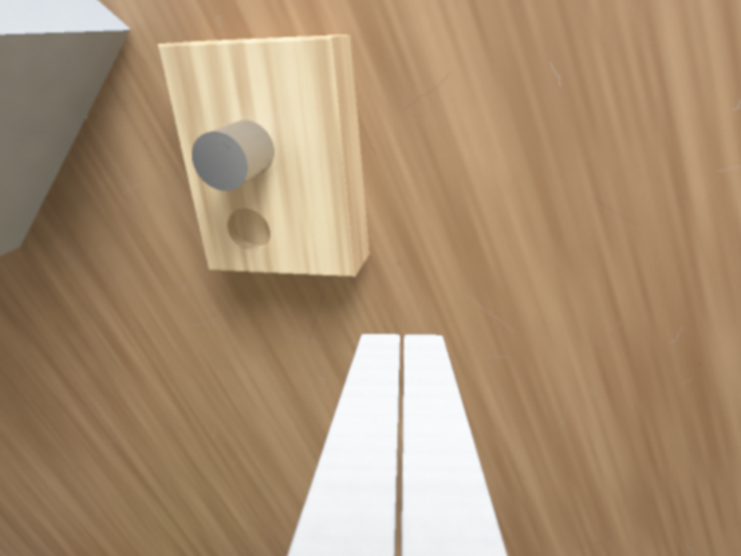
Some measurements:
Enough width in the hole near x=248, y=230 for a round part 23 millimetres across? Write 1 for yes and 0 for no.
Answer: 0
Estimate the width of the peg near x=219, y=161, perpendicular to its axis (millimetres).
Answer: 15 millimetres
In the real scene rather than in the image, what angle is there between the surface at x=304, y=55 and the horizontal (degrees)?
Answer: 0°
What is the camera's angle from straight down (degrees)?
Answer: 31°
